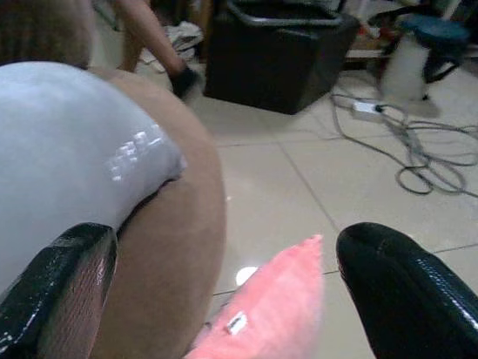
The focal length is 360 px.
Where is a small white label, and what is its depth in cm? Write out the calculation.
Location: (237, 324)
Opposite edges: (229, 332), (245, 315)
Span in pixels = sqrt((245 - 229)^2 + (332 - 315)^2) = 23 px
True span: about 3.0 cm
Distance = focal length * true span / span in pixels = 360 * 3.0 / 23 = 47.0 cm
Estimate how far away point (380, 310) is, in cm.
8.1
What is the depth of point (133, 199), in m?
0.369
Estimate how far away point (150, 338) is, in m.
0.378
